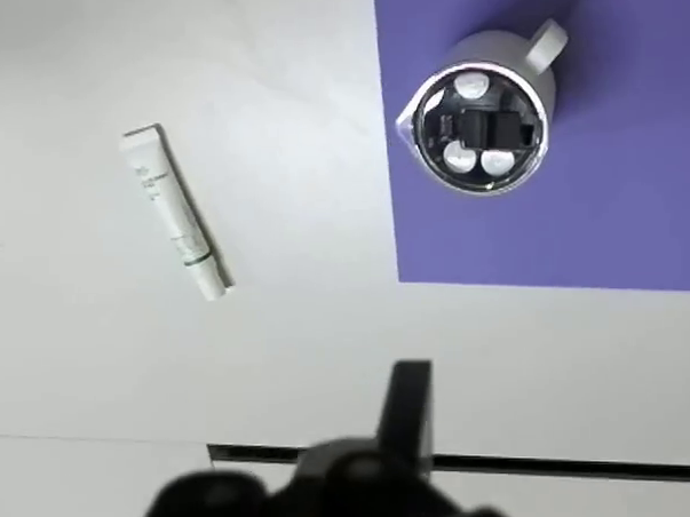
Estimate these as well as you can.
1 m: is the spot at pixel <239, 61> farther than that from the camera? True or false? False.
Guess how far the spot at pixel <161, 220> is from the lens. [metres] 0.714 m.
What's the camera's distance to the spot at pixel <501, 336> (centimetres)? 67.6 cm.
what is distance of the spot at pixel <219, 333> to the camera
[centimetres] 74.8 cm.
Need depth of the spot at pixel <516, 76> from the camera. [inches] 19.0 in.
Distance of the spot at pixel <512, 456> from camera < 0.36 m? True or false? False.
